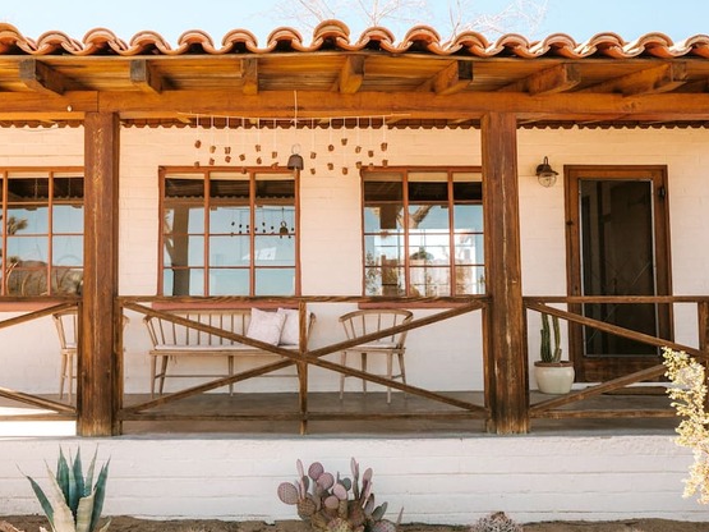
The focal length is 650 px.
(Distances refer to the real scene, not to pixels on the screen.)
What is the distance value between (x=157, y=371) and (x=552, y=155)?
422cm

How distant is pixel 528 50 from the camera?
11.9 feet

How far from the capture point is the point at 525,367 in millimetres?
4118

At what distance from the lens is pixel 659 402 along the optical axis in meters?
5.51

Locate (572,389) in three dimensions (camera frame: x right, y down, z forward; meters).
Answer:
(2.01, 1.14, 6.18)

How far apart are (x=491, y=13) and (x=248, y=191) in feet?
23.4

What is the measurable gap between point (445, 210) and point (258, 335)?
2.16 m

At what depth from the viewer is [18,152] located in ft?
19.4

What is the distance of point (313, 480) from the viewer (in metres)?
3.62

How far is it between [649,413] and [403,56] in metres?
2.63

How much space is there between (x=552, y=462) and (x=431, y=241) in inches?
108

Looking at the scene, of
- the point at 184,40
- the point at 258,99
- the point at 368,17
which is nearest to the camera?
the point at 184,40

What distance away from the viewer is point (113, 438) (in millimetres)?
3876

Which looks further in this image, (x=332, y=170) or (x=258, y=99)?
(x=332, y=170)

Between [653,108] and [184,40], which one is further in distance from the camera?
[653,108]

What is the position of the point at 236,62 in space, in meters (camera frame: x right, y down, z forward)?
(-0.67, -1.15, 3.66)

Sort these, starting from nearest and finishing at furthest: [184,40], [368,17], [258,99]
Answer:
1. [184,40]
2. [258,99]
3. [368,17]

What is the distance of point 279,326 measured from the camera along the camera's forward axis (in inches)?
228

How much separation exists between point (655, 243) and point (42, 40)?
553 cm

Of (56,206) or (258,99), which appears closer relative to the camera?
(258,99)

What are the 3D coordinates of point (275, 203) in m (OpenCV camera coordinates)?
(-0.76, -0.59, 6.19)

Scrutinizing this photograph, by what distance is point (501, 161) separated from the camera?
417cm

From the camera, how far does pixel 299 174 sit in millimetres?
6136
